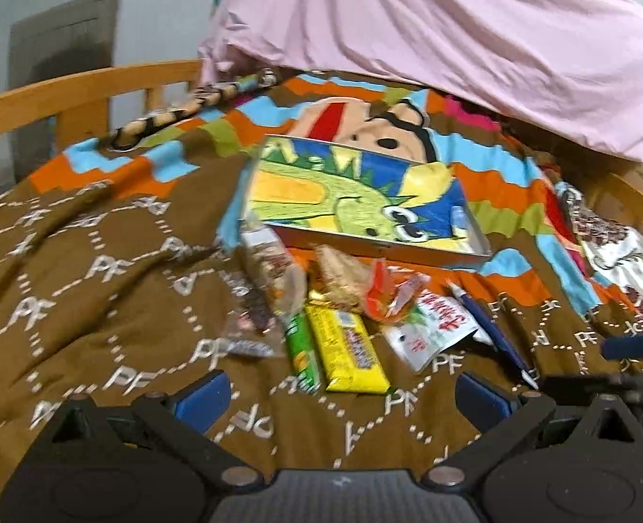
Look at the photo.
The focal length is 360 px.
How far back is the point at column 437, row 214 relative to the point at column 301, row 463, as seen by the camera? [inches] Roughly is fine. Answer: About 15 inches.
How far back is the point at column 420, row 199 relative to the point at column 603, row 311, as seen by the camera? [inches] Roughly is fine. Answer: About 9 inches.
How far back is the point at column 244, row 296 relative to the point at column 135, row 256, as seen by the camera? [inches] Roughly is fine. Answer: About 2 inches.
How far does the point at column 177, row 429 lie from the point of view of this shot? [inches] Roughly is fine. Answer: About 3 inches.
